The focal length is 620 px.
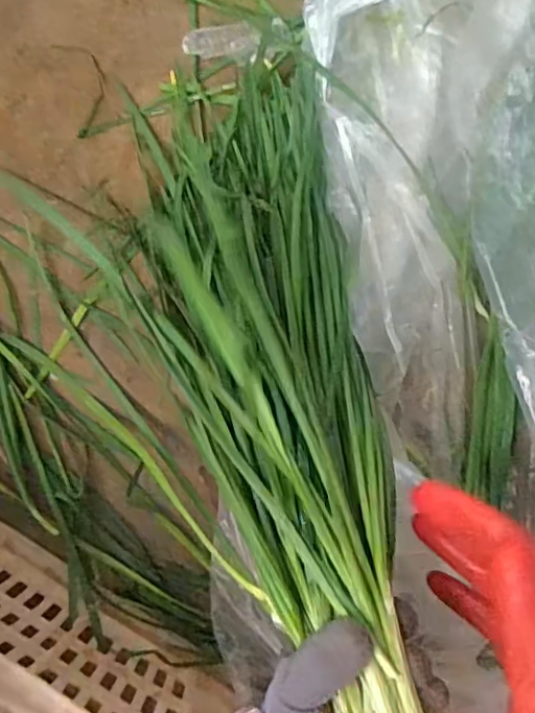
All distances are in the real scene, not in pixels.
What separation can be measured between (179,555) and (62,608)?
96 millimetres

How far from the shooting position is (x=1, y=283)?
52.0 cm

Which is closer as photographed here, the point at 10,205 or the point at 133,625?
the point at 133,625

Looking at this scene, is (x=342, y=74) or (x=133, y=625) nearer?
(x=133, y=625)

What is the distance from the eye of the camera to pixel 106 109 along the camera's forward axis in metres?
0.536

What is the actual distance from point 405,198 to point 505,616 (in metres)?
0.330

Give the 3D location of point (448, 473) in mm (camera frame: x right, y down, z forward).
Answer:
(143, 93, 494)

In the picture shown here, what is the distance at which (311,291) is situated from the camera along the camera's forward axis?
437 millimetres

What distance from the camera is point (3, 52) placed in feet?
1.777

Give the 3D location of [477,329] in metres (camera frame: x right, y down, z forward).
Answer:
(0.167, -0.021, 0.506)

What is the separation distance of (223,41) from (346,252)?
0.222 meters

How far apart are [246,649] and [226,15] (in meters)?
0.518

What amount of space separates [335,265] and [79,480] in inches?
10.49

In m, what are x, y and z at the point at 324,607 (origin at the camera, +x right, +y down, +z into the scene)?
(0.028, 0.126, 0.309)

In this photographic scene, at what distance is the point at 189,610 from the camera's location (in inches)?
19.08

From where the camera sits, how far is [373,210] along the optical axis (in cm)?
50.8

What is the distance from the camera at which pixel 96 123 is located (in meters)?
0.535

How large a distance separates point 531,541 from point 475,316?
235 mm

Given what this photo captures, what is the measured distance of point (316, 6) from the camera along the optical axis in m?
0.503

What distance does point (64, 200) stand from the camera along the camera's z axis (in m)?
0.526
